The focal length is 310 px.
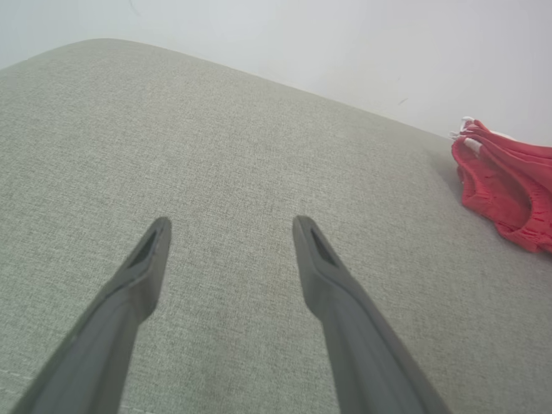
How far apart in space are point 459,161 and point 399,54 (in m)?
0.387

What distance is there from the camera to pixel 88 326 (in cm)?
6.2

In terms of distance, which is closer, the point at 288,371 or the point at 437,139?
the point at 288,371

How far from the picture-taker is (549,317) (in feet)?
0.834

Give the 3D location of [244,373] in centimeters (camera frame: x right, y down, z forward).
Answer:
(-1.7, 9.0, 15.9)

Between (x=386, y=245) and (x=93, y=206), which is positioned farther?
(x=386, y=245)

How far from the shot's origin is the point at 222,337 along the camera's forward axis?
16.6 centimetres

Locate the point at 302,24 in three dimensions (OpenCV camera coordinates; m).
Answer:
(0.051, -0.351, 0.603)

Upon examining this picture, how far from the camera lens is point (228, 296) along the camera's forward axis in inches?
7.12

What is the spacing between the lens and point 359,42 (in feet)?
2.037

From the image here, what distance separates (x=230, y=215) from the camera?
0.721ft

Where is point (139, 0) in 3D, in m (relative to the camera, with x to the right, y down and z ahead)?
(-0.270, -0.413, 0.573)

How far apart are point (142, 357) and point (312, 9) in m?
0.646

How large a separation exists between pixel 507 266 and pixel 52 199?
0.361 m

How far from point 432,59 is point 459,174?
1.242 feet

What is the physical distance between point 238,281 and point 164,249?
102mm

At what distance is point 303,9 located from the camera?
588 millimetres

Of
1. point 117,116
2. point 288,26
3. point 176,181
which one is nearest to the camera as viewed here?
point 176,181

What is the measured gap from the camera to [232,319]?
173mm

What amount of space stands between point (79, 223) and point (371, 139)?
0.320 m

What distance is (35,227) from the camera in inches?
6.58

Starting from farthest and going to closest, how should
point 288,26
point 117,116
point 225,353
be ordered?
point 288,26 > point 117,116 > point 225,353
